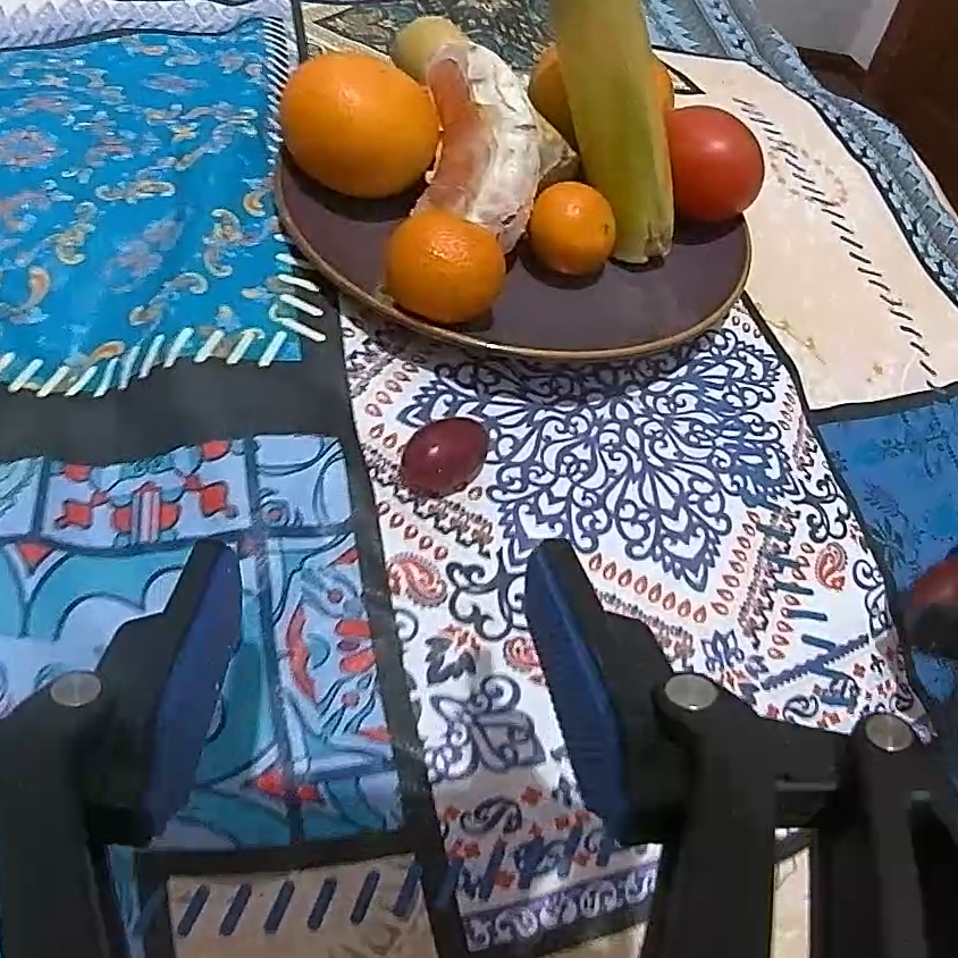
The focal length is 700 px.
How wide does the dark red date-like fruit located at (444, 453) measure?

Roughly 2.5 centimeters.

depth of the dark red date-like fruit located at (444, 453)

Roughly 19.9 centimeters.

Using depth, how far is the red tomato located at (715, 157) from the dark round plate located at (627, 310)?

Roughly 7.5 centimeters.

